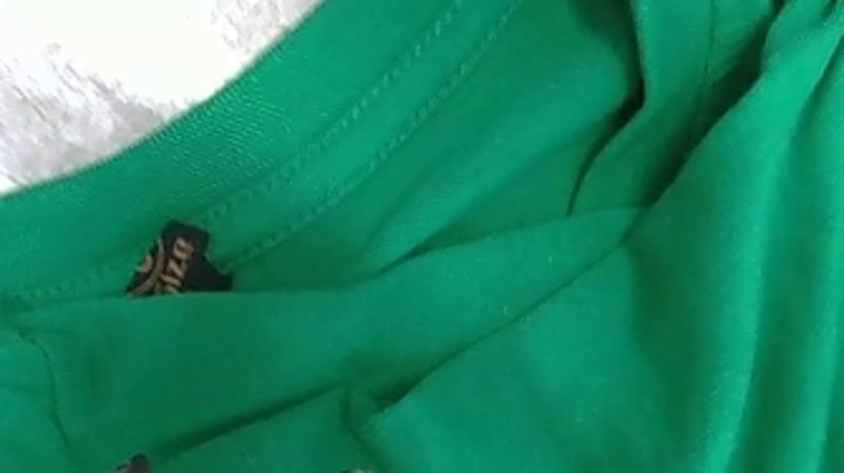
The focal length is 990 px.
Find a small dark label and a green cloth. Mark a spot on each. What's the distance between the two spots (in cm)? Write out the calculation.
Small dark label: pixel (175, 265), depth ≈ 15.9 cm
Green cloth: pixel (600, 215), depth ≈ 17.0 cm
Gap in the image plane ≈ 7.3 cm
Depth gap = 17.0 - 15.9 = 1.1 cm
Distance = √(gap in the image plane² + depth gap²) = √(7.3² + 1.1²) = 7.4 cm
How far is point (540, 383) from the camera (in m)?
0.170
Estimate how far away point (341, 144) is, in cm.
16.2
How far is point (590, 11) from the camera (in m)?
0.162
